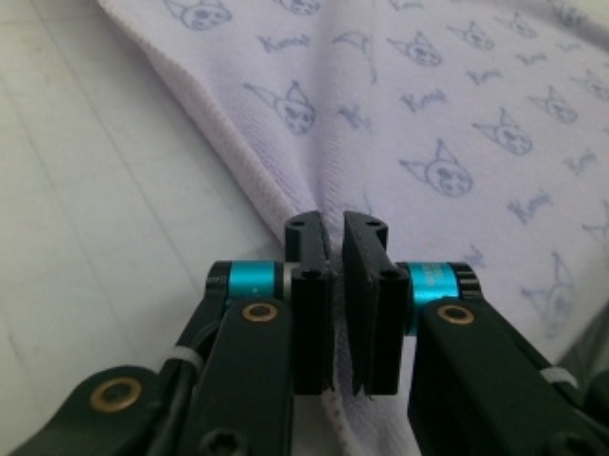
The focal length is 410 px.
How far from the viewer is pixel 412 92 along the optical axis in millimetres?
186

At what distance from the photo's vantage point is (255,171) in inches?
4.36

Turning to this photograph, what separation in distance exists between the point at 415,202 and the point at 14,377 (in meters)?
0.12

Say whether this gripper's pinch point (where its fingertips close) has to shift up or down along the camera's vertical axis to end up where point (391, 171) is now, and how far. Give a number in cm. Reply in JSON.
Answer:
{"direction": "up", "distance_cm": 2.7}

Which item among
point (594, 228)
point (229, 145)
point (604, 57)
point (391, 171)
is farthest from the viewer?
point (604, 57)

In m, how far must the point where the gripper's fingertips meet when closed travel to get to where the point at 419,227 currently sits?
0.04

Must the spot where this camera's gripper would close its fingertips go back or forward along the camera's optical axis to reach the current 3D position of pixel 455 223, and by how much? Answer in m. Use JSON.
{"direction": "forward", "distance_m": 0.027}

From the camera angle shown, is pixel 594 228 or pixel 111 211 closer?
pixel 111 211

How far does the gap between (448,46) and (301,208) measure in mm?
163

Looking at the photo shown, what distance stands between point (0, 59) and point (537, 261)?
188 mm

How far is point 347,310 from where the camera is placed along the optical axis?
93 mm

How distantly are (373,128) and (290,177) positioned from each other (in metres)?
0.06

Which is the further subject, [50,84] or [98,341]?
[50,84]

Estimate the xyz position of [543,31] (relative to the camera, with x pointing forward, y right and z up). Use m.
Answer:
(0.275, 0.157, 0.130)

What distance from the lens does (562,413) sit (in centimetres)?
5.1

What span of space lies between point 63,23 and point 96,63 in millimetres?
23

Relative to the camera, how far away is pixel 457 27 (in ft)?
0.78

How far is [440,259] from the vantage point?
4.89 inches

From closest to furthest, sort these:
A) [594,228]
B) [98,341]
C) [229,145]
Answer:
[98,341] < [229,145] < [594,228]

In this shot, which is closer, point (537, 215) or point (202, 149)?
point (202, 149)

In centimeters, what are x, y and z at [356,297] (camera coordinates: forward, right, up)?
(8.7, 1.1, -1.5)

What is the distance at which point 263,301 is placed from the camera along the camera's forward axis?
70mm

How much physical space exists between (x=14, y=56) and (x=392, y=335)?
143 mm

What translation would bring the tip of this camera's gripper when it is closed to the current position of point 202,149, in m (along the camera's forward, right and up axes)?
(0.011, -0.037, 0.031)

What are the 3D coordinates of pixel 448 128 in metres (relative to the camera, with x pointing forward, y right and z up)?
(0.179, 0.061, 0.043)

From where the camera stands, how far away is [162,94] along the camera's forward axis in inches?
5.32

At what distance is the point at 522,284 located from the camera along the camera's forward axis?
132 mm
